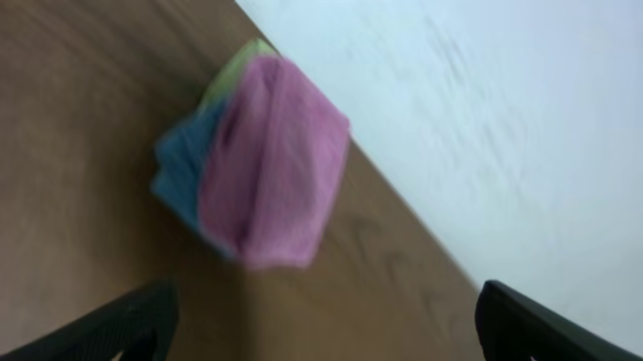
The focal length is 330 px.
Prompt: In your own frame, how far and which ways do you need to move to touch the green cloth at (228, 73)?
Response: Left by 9.1 centimeters, up by 2.8 centimeters, forward by 25.4 centimeters.

Prompt: distance left right from fingers to the blue cloth at (182, 149)?
Response: Left by 9.8 centimeters.

Prompt: Along the approach axis only, how far from the fingertips to the blue cloth at (182, 149)?
Response: Roughly 14.2 centimeters.

